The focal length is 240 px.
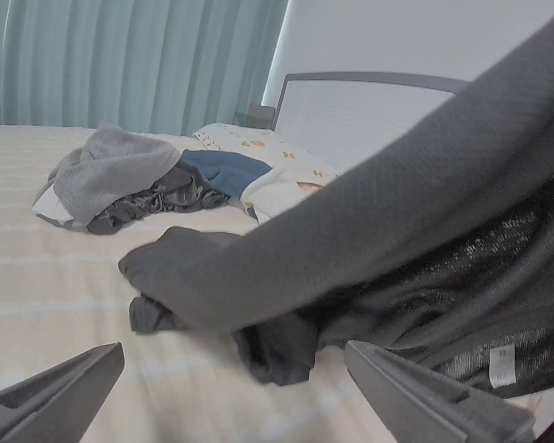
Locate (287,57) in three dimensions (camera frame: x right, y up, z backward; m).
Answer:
(0.092, 0.983, -1.304)

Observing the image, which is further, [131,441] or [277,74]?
[277,74]

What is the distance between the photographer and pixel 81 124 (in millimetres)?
1106

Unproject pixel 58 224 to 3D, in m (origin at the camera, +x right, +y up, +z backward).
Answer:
(-0.313, -0.001, -0.261)

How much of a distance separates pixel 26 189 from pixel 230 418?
0.507 meters

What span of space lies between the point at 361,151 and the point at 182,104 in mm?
1145

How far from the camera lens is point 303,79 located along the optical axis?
1.111 meters

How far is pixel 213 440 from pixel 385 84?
3.102 feet

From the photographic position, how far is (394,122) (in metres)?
0.704

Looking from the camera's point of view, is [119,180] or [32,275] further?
[119,180]

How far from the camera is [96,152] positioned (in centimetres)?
29.5

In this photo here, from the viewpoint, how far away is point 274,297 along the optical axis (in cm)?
11.9

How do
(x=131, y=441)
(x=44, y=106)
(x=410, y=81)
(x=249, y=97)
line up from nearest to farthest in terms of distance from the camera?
1. (x=131, y=441)
2. (x=410, y=81)
3. (x=44, y=106)
4. (x=249, y=97)

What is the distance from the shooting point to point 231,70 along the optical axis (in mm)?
1412

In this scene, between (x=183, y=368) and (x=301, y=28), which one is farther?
(x=301, y=28)

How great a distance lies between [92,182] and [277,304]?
0.983ft

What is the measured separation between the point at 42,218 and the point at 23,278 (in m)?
0.140

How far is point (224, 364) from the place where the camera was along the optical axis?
0.187 m

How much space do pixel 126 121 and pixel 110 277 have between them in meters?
1.426

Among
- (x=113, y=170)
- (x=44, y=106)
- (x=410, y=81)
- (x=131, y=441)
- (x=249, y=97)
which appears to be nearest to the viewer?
(x=131, y=441)

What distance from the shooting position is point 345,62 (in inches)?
35.46

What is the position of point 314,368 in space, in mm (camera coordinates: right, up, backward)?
(41, -141, -213)

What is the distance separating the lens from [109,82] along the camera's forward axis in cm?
108.3
